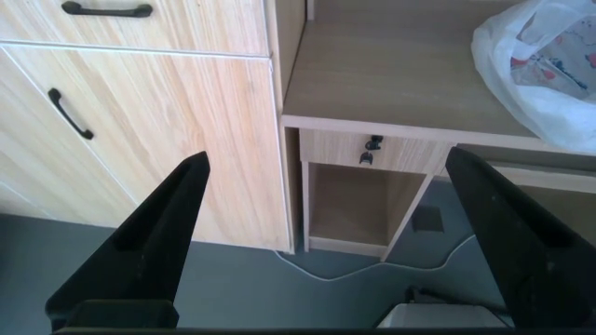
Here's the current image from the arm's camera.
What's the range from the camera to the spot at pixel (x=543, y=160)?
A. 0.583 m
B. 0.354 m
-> A
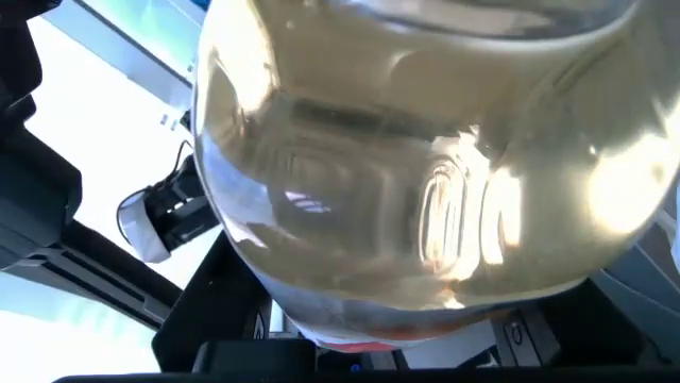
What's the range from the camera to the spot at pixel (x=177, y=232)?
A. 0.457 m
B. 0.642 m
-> B
